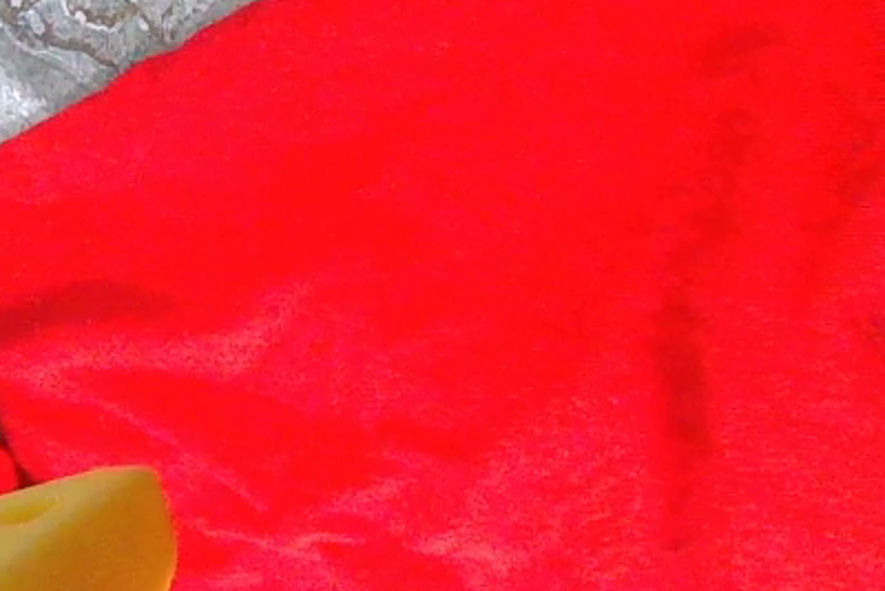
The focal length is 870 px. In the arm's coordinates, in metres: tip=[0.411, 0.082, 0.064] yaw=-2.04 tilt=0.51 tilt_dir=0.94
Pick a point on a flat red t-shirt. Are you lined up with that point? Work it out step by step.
Flat red t-shirt: at (702, 198)
Spot straight below the gripper: (723, 314)
Gap right in the picture ~ -0.004 m
Gap up in the picture ~ 0.018 m
Picture right, in the arm's axes = (cos(yaw), sin(yaw)) = (cos(-2.04), sin(-2.04)) = (-0.452, -0.892)
Picture up, in the arm's axes = (-sin(yaw), cos(yaw)) = (0.892, -0.452)
Move = gap right * picture right + gap up * picture up = -0.004 * (-0.452, -0.892) + 0.018 * (0.892, -0.452) = (0.018, -0.005) m
New position = tip + move = (0.411, 0.082) + (0.018, -0.005) = (0.429, 0.077) m
Distance to move = sqrt(0.018**2 + (-0.005)**2) = 0.019 m
Lined up (within 0.02 m)? 0.019 < 0.02, so yes
